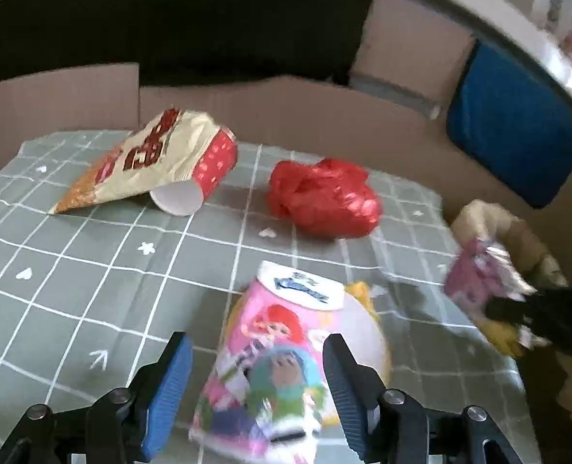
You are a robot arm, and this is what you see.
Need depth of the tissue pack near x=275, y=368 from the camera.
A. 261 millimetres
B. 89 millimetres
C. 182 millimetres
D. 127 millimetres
D.
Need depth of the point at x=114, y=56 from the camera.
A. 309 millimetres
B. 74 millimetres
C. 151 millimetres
A.
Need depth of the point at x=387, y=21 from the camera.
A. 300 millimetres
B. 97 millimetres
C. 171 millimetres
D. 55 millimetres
A.
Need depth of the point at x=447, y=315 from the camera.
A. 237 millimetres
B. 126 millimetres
A.
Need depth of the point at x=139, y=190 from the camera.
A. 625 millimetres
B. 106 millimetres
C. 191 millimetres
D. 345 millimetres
C.
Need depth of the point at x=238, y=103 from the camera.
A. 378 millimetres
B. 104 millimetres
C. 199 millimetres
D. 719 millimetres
A.
